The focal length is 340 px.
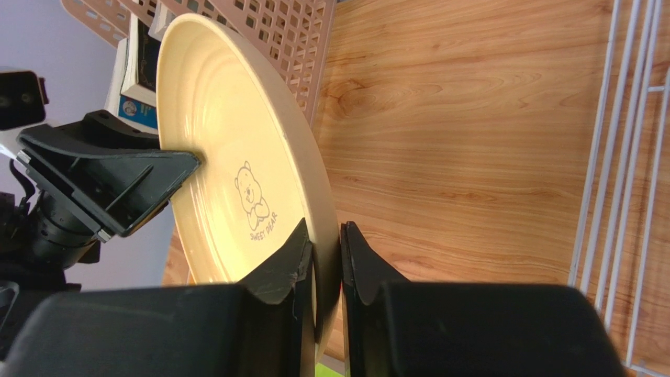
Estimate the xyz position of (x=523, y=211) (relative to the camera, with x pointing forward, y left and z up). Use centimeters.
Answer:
(29.7, -17.0, -2.2)

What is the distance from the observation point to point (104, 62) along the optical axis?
73.6 centimetres

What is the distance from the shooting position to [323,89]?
1.625 feet

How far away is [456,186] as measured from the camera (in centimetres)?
34.2

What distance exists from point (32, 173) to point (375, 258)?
27.7cm

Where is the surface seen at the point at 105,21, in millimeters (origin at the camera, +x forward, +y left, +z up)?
(568, 383, 282)

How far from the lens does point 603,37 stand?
27.8 cm

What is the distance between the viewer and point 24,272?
287 mm

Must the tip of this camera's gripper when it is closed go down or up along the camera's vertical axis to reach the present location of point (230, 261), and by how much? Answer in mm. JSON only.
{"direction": "down", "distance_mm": 36}

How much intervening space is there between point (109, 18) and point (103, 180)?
0.426 metres

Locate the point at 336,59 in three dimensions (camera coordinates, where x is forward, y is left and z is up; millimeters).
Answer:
(488, -8, 185)

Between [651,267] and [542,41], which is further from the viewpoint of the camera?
[542,41]

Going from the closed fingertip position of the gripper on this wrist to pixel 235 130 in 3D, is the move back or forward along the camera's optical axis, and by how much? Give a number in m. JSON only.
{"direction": "forward", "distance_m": 0.048}

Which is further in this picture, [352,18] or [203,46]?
[352,18]

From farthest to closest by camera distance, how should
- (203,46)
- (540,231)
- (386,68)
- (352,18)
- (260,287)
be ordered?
(352,18) > (386,68) > (540,231) > (203,46) > (260,287)

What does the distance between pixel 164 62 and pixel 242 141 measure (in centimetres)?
7.5

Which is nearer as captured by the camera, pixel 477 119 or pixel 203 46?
pixel 203 46

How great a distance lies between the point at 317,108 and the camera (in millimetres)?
497

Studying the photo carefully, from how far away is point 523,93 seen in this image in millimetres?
313

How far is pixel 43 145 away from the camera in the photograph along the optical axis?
23.4 cm

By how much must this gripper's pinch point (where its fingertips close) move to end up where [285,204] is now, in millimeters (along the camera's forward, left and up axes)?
(21, 22, 9)

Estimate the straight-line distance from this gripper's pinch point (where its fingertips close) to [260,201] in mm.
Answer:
59

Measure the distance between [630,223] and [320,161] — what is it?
10.39 inches

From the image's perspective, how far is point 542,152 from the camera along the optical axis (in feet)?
0.967

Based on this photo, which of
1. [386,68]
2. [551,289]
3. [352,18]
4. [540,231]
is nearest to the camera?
[551,289]

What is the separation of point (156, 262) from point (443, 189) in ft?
2.482

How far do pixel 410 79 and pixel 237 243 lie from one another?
11.18 inches
